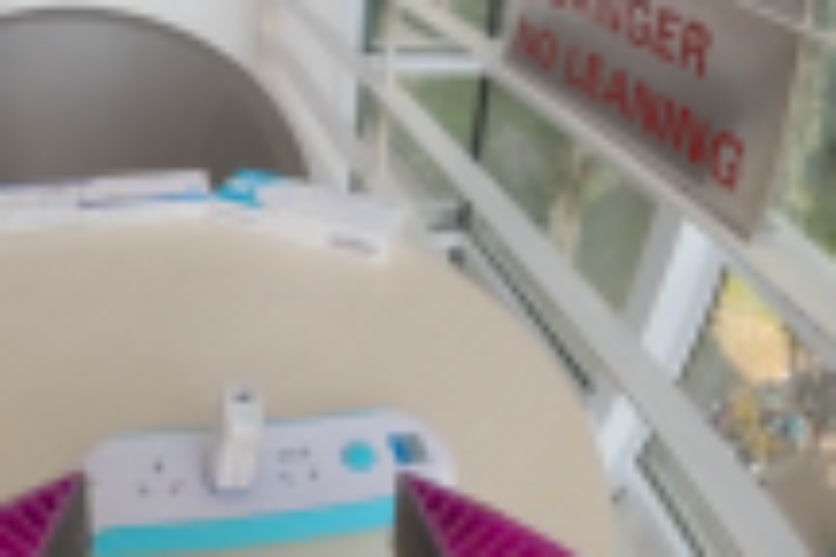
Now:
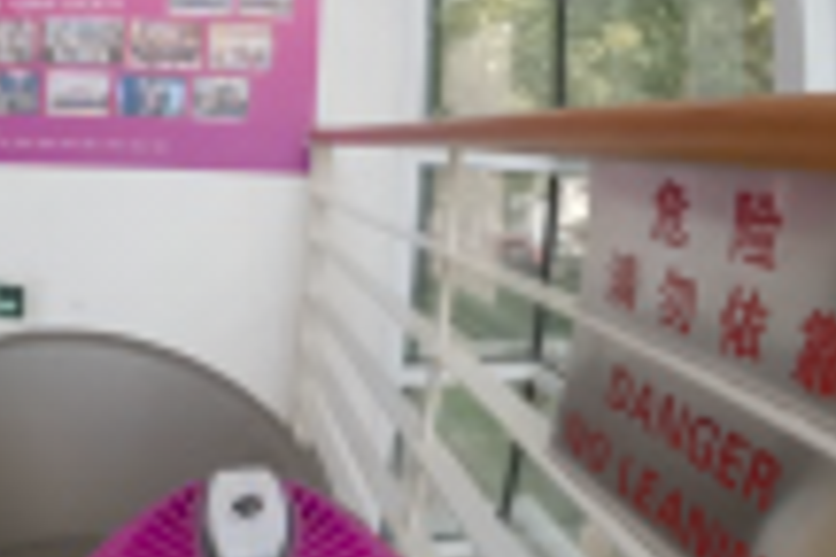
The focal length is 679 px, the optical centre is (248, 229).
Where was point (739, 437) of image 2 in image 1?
[670, 12]
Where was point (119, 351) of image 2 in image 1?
[88, 22]
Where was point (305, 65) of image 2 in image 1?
out of view
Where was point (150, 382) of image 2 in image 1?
[121, 47]
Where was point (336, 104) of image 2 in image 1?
out of view
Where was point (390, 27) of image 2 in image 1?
out of view
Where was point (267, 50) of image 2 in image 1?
out of view
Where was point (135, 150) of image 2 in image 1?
out of view
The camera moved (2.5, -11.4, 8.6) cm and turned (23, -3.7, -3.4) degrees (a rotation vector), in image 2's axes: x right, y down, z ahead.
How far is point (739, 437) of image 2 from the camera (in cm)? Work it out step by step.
Match in image 1: (670, 12)
Lens distortion: too large to triangulate
Depth ≈ 36.1 cm
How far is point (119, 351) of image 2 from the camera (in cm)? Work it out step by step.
Match in image 1: (88, 22)
Lens distortion: too large to triangulate
Depth ≈ 116.2 cm
